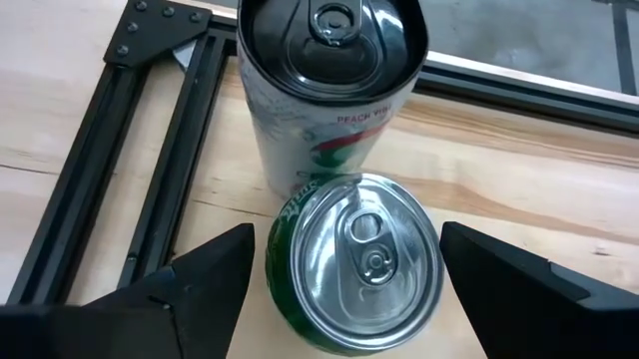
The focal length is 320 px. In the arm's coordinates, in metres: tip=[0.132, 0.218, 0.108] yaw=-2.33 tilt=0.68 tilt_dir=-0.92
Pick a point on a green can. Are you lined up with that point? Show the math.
Green can: at (364, 261)
Where the gripper would land if lowered straight down: (344, 243)
Error right in the image ≈ 0.008 m
Error up in the image ≈ -0.007 m
Image right, in the arm's axes = (cos(yaw), sin(yaw)) = (cos(-2.33), sin(-2.33)) = (-0.688, -0.725)
Image up, in the arm's axes = (-sin(yaw), cos(yaw)) = (0.725, -0.688)
Move = error right × image right + error up × image up = 0.008 × (-0.688, -0.725) + (-0.007) × (0.725, -0.688) = (-0.011, -0.001) m
New position = tip + move = (0.132, 0.218) + (-0.011, -0.001) = (0.121, 0.217) m
Distance to move = √((-0.011)² + (-0.001)²) = 0.011 m
Lined up (within 0.02 m)? 0.011 < 0.02, so yes
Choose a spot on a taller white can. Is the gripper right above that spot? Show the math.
Taller white can: at (329, 69)
Where the gripper would land if lowered straight down: (344, 243)
Error right in the image ≈ -0.011 m
Error up in the image ≈ 0.043 m
Image right, in the arm's axes = (cos(yaw), sin(yaw)) = (cos(-2.33), sin(-2.33)) = (-0.688, -0.725)
Image up, in the arm's axes = (-sin(yaw), cos(yaw)) = (0.725, -0.688)
Move = error right × image right + error up × image up = -0.011 × (-0.688, -0.725) + 0.043 × (0.725, -0.688) = (0.039, -0.022) m
New position = tip + move = (0.132, 0.218) + (0.039, -0.022) = (0.171, 0.196) m
Distance to move = √(0.039² + (-0.022)²) = 0.045 m
Lined up (within 0.02 m)? 0.045 ≥ 0.02, so no
